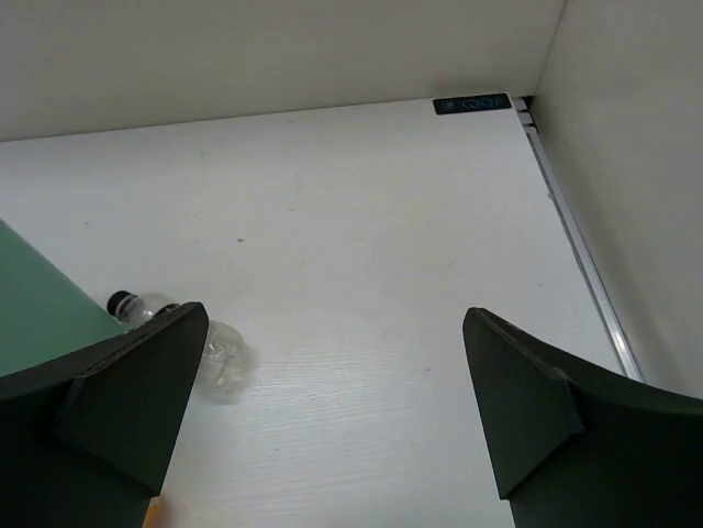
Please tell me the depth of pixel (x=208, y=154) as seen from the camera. It's 59.7 centimeters away.
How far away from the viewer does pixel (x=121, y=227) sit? 54.4 centimeters, roughly.
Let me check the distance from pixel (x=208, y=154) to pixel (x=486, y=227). They're about 38.6 centimeters apart.
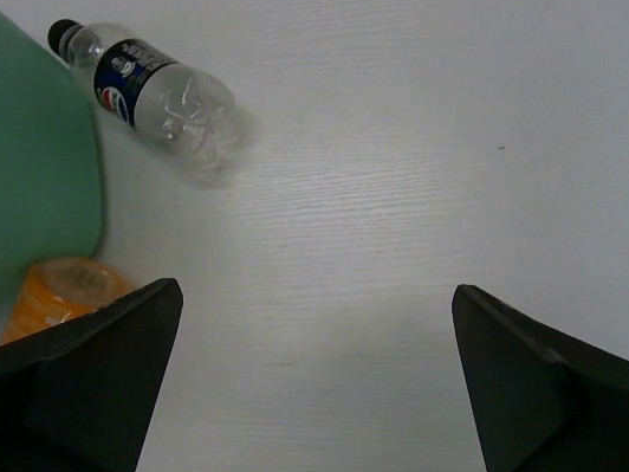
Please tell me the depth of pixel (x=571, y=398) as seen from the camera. It's 7.3 centimeters away.
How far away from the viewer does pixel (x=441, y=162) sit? 31.9 centimeters, roughly.
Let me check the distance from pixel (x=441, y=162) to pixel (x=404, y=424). They're about 17.7 centimeters apart.
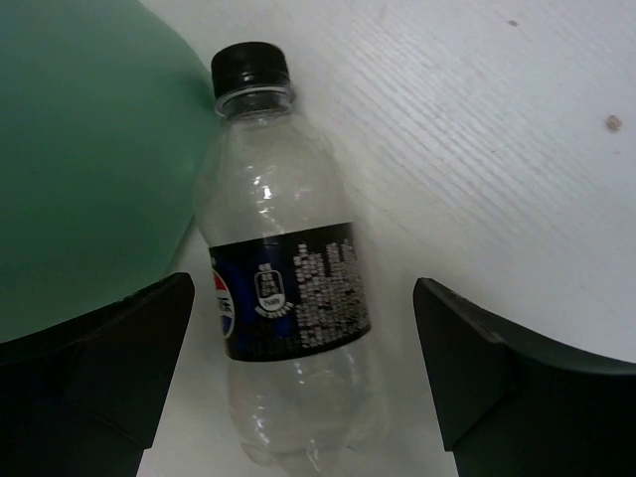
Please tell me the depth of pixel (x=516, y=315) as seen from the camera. It's 16.4 centimeters away.
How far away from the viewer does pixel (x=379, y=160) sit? 16.9 centimeters, roughly.
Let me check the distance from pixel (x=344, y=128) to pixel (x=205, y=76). They're about 6.3 centimeters apart.
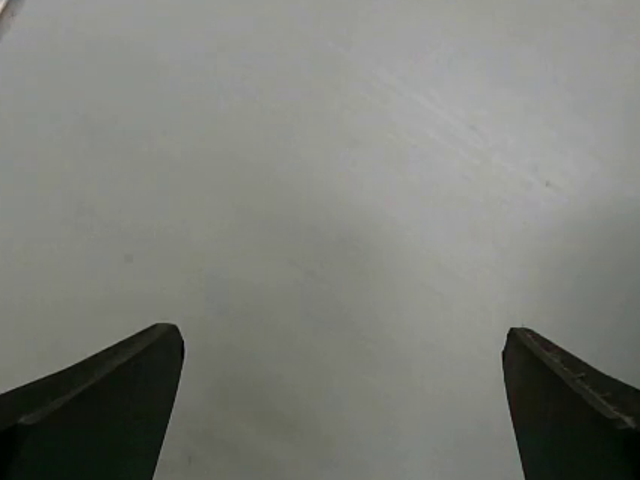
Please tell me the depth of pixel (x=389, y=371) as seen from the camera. It's 33.6 centimeters away.
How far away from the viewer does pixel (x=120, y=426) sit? 11.5 centimeters, roughly.
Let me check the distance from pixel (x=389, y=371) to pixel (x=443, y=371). They're about 3.2 centimeters apart.
